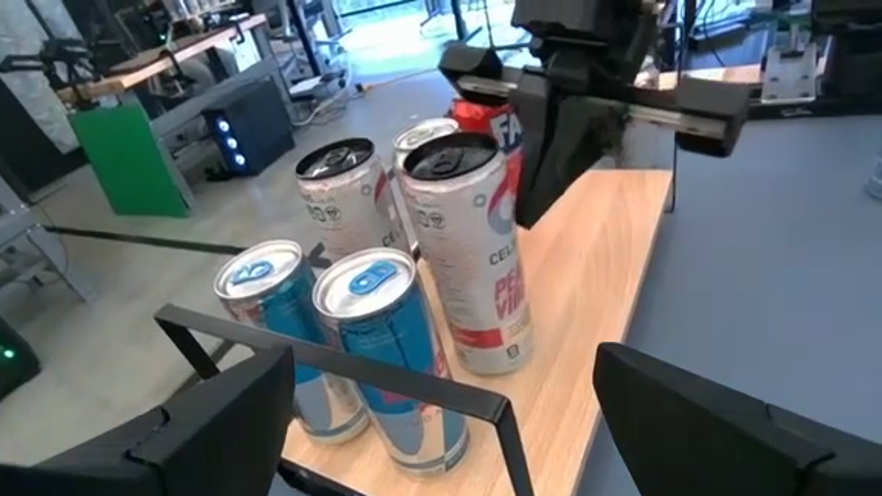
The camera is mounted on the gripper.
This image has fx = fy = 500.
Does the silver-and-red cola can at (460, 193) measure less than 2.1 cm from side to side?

no

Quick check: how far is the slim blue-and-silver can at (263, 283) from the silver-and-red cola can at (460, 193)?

11.5 cm

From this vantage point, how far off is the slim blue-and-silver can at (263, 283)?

26.4 cm

